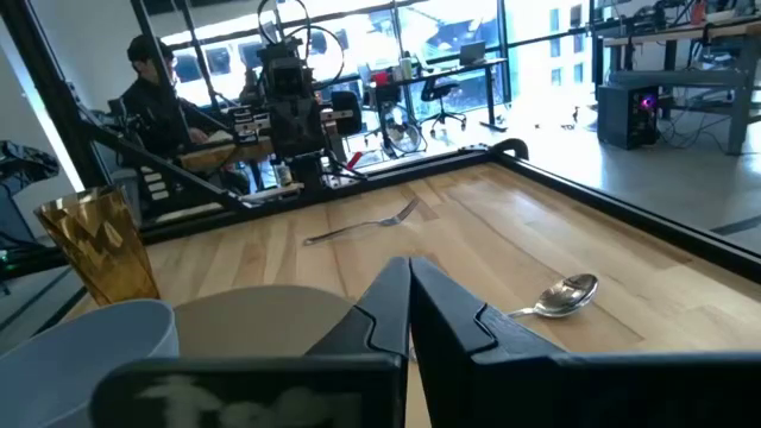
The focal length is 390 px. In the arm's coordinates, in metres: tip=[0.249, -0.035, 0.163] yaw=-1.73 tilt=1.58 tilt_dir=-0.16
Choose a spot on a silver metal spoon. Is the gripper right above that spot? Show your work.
Silver metal spoon: pixel (568, 295)
Spot straight below the gripper: below the image
Gap right in the image ≈ 0.123 m
Gap up in the image ≈ 0.196 m
Image right, in the arm's axes = (cos(yaw), sin(yaw)) = (cos(-1.73), sin(-1.73)) = (-0.159, -0.987)
Image up, in the arm's axes = (-sin(yaw), cos(yaw)) = (0.987, -0.159)
Move = gap right · image right + gap up · image up = 0.123 · (-0.159, -0.987) + 0.196 · (0.987, -0.159) = (0.174, -0.153) m
New position = tip + move = (0.249, -0.035) + (0.174, -0.153) = (0.423, -0.188) m
Distance to move = √(0.174² + (-0.153)²) = 0.232 m
Lined up (within 0.02 m)? 0.232 ≥ 0.02, so no
